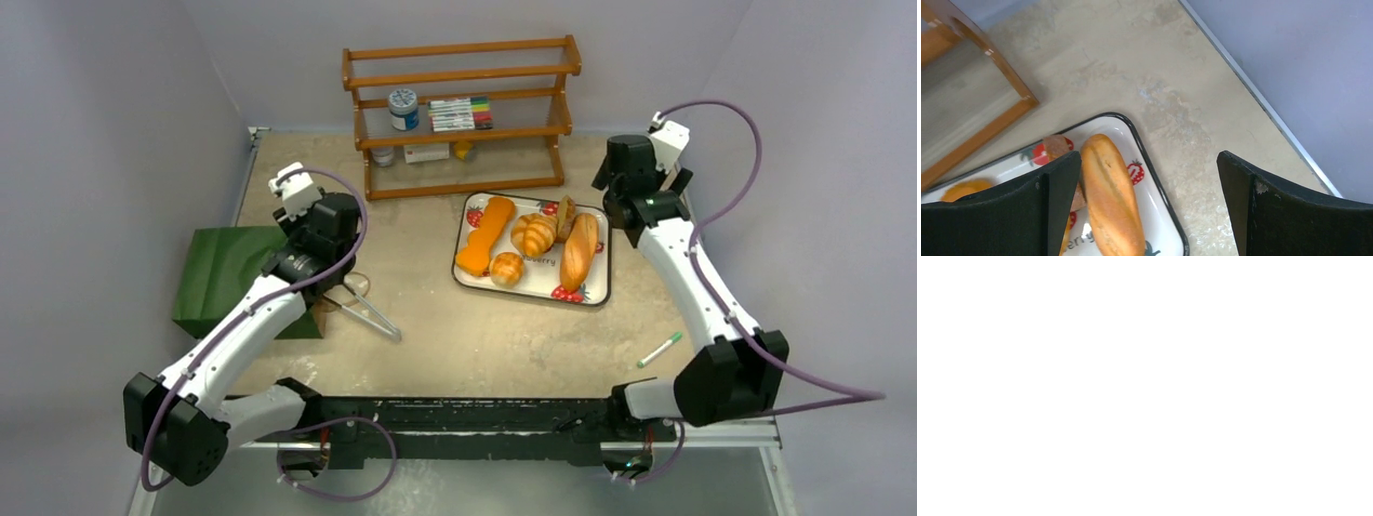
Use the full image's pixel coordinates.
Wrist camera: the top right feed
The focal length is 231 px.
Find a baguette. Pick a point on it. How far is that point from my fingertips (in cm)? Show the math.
Where the fingertips would meet: at (1149, 155), depth ~ 15.0 cm
Baguette: at (1110, 197), depth ~ 29.7 cm
Ahead = object depth - fingertip depth = 29.7 - 15.0 = 14.7 cm
Right of the fingertips ~ -5.1 cm
Down from the fingertips ~ 7.0 cm
Distance = sqrt(ahead**2 + right**2 + down**2) = sqrt(14.7**2 + (-5.1)**2 + 7.0**2) = 17.1 cm
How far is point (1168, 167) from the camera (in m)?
0.367
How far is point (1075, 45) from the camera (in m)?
0.400
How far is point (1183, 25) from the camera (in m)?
0.417
